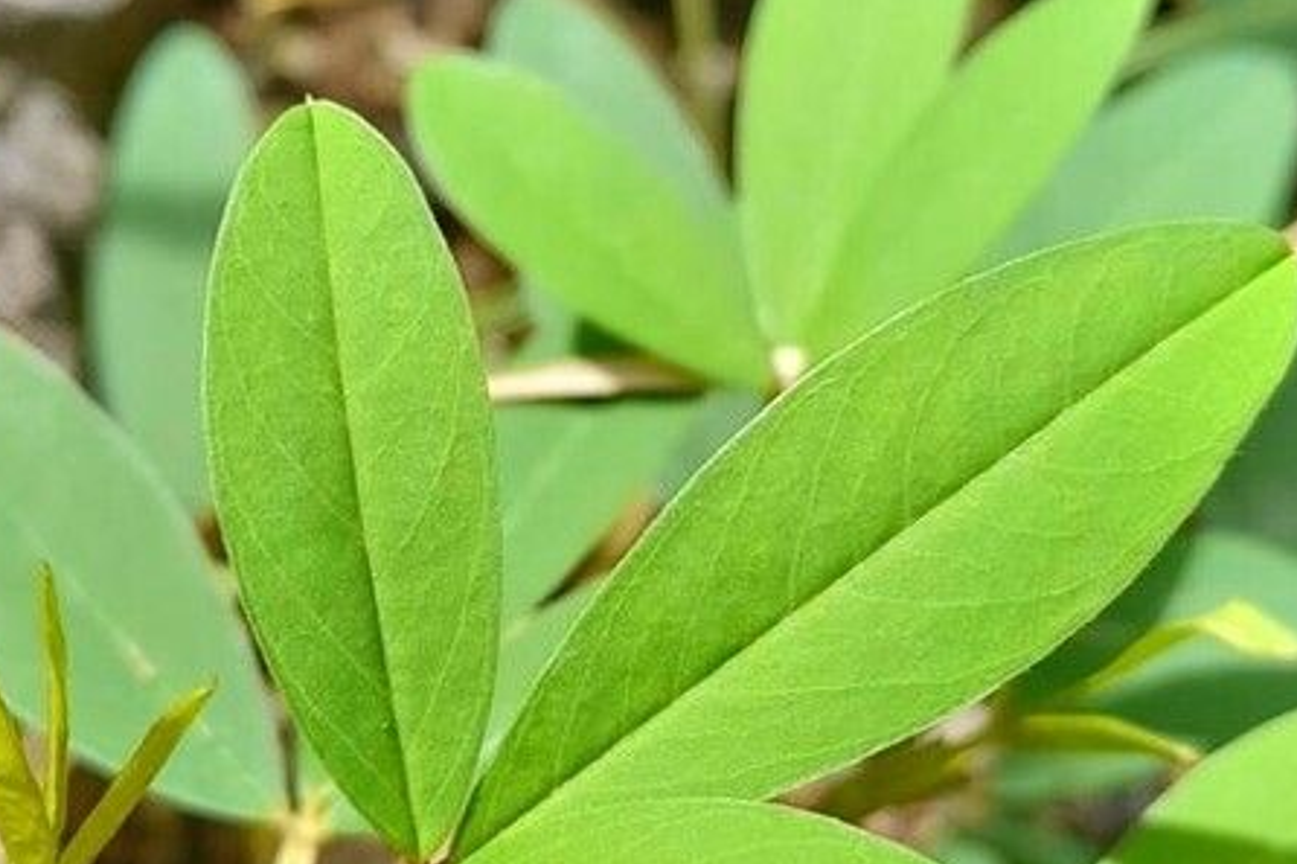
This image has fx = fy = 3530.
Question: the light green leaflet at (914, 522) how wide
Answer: 0.8 inches

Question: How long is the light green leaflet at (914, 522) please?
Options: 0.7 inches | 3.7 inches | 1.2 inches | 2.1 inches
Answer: 2.1 inches

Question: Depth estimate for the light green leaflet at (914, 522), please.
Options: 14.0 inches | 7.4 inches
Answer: 7.4 inches

